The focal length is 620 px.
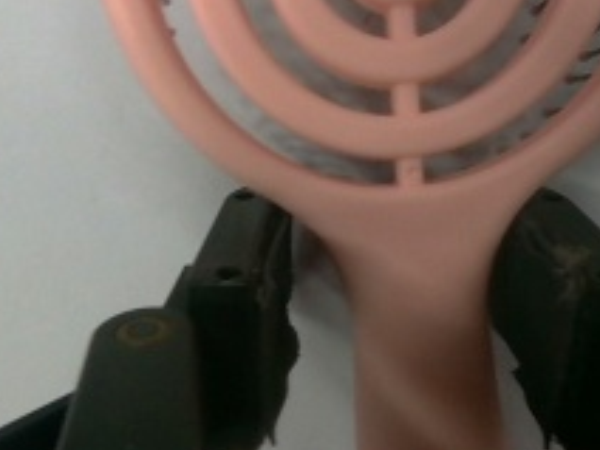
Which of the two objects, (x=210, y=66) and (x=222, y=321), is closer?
(x=222, y=321)

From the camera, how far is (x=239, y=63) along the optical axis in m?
0.077

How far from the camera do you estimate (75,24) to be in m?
0.110

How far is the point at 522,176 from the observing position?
0.073m

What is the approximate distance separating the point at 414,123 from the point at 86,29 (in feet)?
0.226

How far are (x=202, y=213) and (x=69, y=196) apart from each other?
0.98 inches

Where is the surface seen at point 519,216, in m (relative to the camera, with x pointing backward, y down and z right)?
(-0.078, -0.001, 0.028)

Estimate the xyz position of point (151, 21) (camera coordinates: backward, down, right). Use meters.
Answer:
(-0.074, -0.025, -0.018)

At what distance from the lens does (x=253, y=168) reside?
73mm

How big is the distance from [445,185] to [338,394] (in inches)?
2.20

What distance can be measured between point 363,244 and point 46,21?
74 millimetres

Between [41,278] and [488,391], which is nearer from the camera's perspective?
[488,391]

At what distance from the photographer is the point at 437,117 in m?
0.069

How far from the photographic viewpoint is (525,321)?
0.076 metres

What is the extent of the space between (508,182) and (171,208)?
0.062 m

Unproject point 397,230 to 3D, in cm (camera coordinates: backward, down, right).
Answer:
(-7.6, 0.1, 1.2)

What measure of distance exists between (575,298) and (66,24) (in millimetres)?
95

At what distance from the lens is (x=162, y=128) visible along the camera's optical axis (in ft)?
0.364

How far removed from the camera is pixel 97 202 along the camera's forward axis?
114mm

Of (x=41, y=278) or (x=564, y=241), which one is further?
(x=41, y=278)

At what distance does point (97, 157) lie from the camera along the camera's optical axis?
0.370ft
